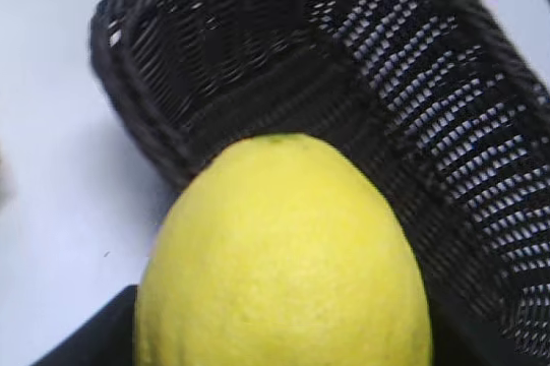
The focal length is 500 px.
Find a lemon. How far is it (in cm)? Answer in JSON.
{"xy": [283, 340], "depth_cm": 8.1}
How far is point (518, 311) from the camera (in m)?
0.31
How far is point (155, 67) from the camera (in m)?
0.25
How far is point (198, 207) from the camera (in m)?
0.10
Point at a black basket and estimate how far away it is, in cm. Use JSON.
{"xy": [414, 83], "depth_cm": 31.1}
